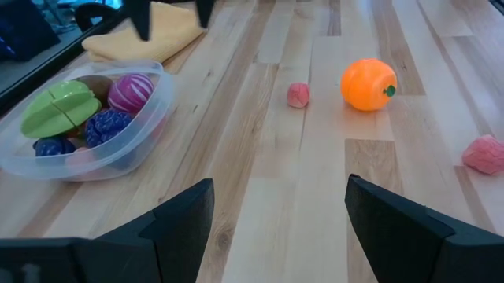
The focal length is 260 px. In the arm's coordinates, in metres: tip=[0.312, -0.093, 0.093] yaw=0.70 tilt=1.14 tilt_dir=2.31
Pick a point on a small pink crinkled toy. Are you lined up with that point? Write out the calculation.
Small pink crinkled toy: at (483, 153)
Spot straight below the gripper: (281, 276)
Gap right in the image ~ 0.173 m
Gap up in the image ~ 0.080 m
Image right, in the arm's axes = (cos(yaw), sin(yaw)) = (cos(0.70), sin(0.70)) = (0.765, 0.644)
Image up, in the arm's axes = (-sin(yaw), cos(yaw)) = (-0.644, 0.765)
Move = gap right * image right + gap up * image up = 0.173 * (0.765, 0.644) + 0.080 * (-0.644, 0.765) = (0.081, 0.173) m
New position = tip + move = (0.312, -0.093) + (0.081, 0.173) = (0.393, 0.080) m
Distance to move = sqrt(0.081**2 + 0.173**2) = 0.191 m
Lined up (within 0.02 m)? 0.191 >= 0.02, so no
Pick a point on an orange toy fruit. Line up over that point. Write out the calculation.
Orange toy fruit: at (370, 79)
Spot straight below the gripper: (281, 276)
Gap right in the image ~ 0.104 m
Gap up in the image ~ 0.167 m
Image right, in the arm's axes = (cos(yaw), sin(yaw)) = (cos(0.70), sin(0.70)) = (0.765, 0.644)
Image up, in the arm's axes = (-sin(yaw), cos(yaw)) = (-0.644, 0.765)
Move = gap right * image right + gap up * image up = 0.104 * (0.765, 0.644) + 0.167 * (-0.644, 0.765) = (-0.028, 0.195) m
New position = tip + move = (0.312, -0.093) + (-0.028, 0.195) = (0.284, 0.102) m
Distance to move = sqrt((-0.028)**2 + 0.195**2) = 0.197 m
Lined up before moving (within 0.02 m)? 0.197 >= 0.02, so no
